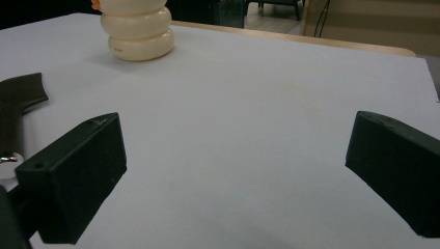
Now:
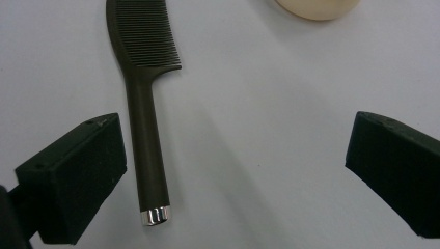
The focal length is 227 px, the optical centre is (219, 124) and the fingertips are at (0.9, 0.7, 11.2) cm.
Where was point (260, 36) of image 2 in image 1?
[113, 75]
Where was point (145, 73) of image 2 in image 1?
[15, 106]
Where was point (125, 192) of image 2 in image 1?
out of view
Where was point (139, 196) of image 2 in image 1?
out of view
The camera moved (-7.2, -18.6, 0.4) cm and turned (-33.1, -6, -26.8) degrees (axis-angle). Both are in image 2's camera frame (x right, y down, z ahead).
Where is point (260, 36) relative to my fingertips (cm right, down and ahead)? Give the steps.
Same point in image 1: (113, 75)
Lens distortion: small
Corrected for the turn = (113, 75) rotated by (33.1, 6, 26.8) degrees = (185, -158)
Disparity in y = -158 − 36 = -194 px
Pixels from centre = -158 − 124 = -282 px
Depth = (focal length × move down − pixels from centre × move ahead) / disparity = (227 × (-18.6) − (-282) × 0.4) / (-194) = (-4222.2 − (-112.8)) / (-194) = -4109.4 / (-194) = 21.2 cm
Right of the camera = (x − centre x) × depth / focal length = (260 − 219) × 21.2 / 227 = 3.8 cm
Down from the camera = (y − centre y) × depth / focal length = (36 − 124) × 21.2 / 227 = -8.2 cm
From the fingertips = (right, down, depth) − fingertips = (3.8, -8.2, 21.2) − (0.9, 0.7, 11.2) = (2.9, -8.9, 10.0) cm
If I closed now, would that point be between the fingertips? no
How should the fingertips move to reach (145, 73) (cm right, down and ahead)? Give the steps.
Same point in image 1: (15, 106)
Lens distortion: small
Corrected for the turn = (15, 106) rotated by (33.1, 6, 26.8) degrees = (57, -164)
Disparity in y = -164 − 73 = -237 px
Pixels from centre = -164 − 124 = -288 px
Depth = (focal length × move down − pixels from centre × move ahead) / disparity = (227 × (-18.6) − (-288) × 0.4) / (-237) = (-4222.2 − (-115.2)) / (-237) = -4107 / (-237) = 17.3 cm
Right of the camera = (x − centre x) × depth / focal length = (145 − 219) × 17.3 / 227 = -5.6 cm
Down from the camera = (y − centre y) × depth / focal length = (73 − 124) × 17.3 / 227 = -3.9 cm
From the fingertips = (right, down, depth) − fingertips = (-5.6, -3.9, 17.3) − (0.9, 0.7, 11.2) = (-6.5, -4.6, 6.1) cm
If I closed now, would that point be between the fingertips? no
